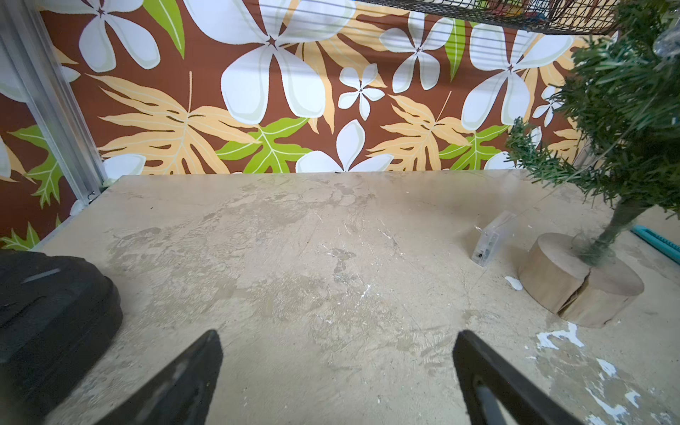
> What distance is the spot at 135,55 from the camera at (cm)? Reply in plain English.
The spot at 135,55 appears at a camera distance of 36.6 cm.
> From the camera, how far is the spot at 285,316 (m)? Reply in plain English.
The distance between the lens and the spot at 285,316 is 0.237 m.
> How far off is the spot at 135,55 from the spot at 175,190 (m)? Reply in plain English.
The real-world distance between the spot at 175,190 and the spot at 135,55 is approximately 0.198 m.
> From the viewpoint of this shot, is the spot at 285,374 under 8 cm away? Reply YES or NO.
NO
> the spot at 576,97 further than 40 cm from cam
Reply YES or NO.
NO
